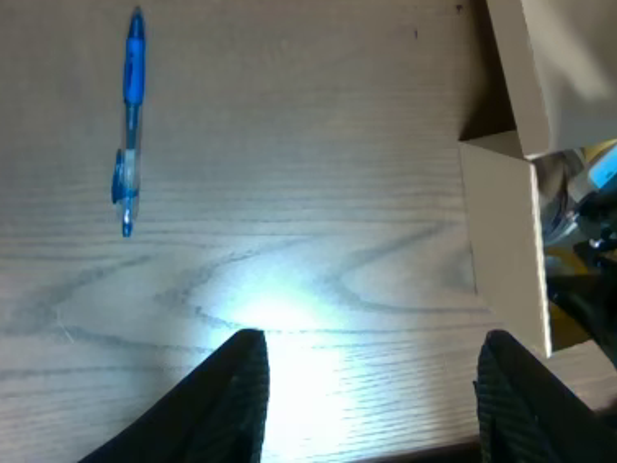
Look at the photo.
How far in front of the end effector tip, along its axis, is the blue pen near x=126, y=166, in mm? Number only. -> 239
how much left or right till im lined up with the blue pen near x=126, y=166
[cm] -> left: 15.7
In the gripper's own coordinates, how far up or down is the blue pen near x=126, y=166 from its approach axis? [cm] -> down: 7.7
